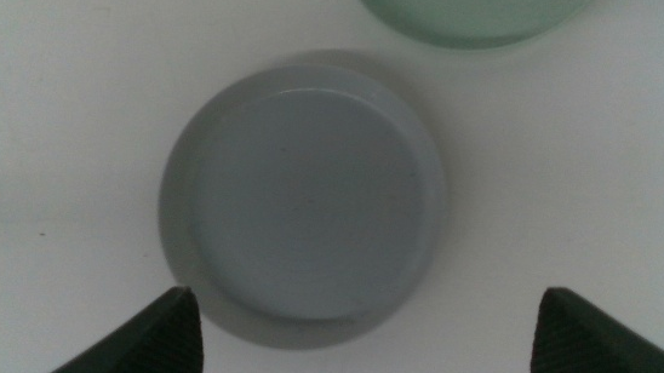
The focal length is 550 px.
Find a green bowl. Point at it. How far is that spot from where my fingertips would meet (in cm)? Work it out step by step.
Where the fingertips would meet: at (368, 328), depth ≈ 11.9 cm
Green bowl: at (478, 3), depth ≈ 37.5 cm
Ahead = object depth − fingertip depth = 37.5 − 11.9 = 25.6 cm
Right of the fingertips ≈ 8.9 cm
Down from the fingertips ≈ -15.4 cm
Total distance = √(ahead² + right² + down²) = √(25.6² + 8.9² + (-15.4)²) = 31.2 cm
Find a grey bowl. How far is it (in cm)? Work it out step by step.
Location: (302, 202)
Edge pixels: (160, 206), (446, 206)
Apparent size = 446 − 160 = 286 px
Real size ≈ 18.8 cm
Distance from the camera = focal length × real size ÷ apparent size = 550 × 18.8 ÷ 286 = 36.2 cm
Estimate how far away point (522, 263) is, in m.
0.336
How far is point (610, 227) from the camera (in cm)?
33.6
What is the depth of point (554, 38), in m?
0.361
